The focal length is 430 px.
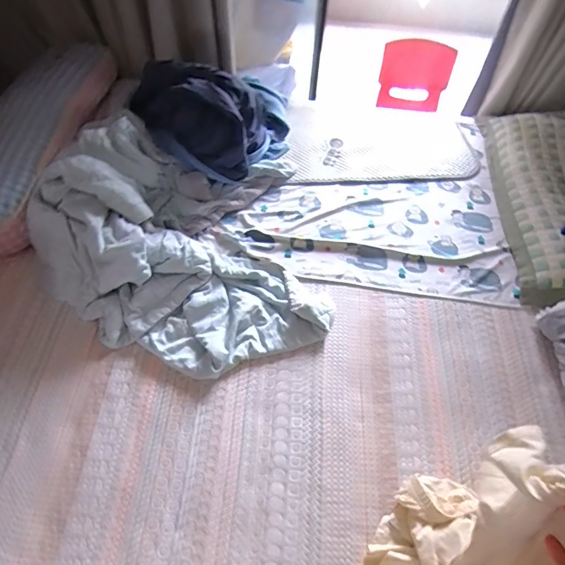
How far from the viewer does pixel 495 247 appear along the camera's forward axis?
1.138 m

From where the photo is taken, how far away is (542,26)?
1.240 m

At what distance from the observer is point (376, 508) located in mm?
753

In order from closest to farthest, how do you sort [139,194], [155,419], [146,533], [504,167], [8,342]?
[146,533] → [155,419] → [8,342] → [139,194] → [504,167]

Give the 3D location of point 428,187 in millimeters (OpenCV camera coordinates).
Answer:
(425, -278, 1278)

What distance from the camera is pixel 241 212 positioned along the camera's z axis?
1169 mm

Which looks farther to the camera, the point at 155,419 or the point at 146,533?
the point at 155,419

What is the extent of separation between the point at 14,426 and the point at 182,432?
0.315 m

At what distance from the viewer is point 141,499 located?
745mm

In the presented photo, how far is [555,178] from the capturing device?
47.69 inches

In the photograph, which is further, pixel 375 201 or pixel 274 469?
pixel 375 201

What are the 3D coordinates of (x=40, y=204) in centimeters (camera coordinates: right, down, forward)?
(-55.5, -17.8, 98.1)

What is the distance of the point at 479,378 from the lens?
915mm

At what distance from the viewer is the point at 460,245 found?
3.737 ft

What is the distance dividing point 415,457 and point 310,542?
247mm

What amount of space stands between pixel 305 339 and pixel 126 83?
1.106m

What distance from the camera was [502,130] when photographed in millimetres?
1365

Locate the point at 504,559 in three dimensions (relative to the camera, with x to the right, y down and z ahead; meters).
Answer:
(0.260, 0.325, 0.507)

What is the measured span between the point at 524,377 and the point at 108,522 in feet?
2.809

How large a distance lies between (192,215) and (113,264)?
287 mm

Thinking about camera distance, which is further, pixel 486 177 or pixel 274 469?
pixel 486 177

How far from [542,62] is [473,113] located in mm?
257

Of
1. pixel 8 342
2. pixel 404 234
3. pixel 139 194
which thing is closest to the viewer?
pixel 8 342
